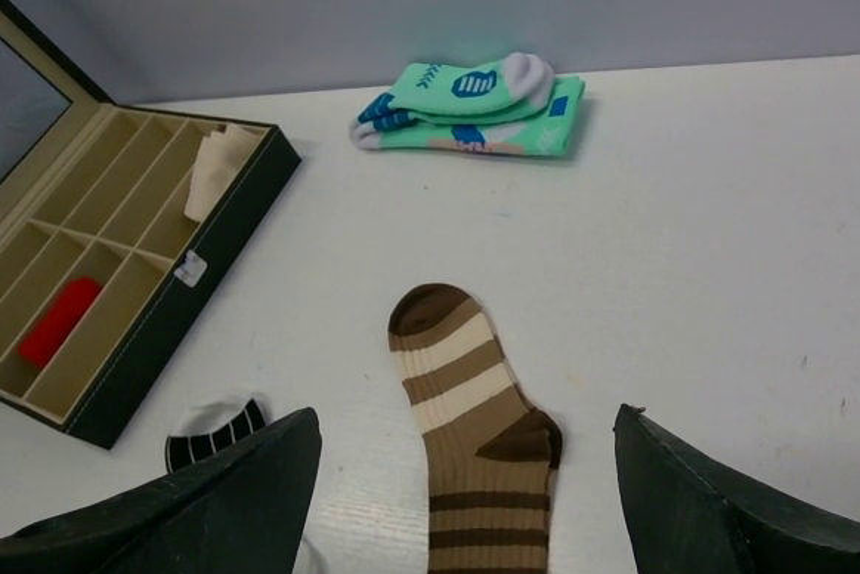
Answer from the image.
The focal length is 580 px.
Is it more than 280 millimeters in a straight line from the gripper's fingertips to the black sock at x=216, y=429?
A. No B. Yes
B.
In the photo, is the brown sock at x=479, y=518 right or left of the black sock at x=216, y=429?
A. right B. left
A.
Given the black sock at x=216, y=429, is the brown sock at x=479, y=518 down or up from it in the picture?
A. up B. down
B.
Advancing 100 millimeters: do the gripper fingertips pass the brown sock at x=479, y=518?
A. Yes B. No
A.
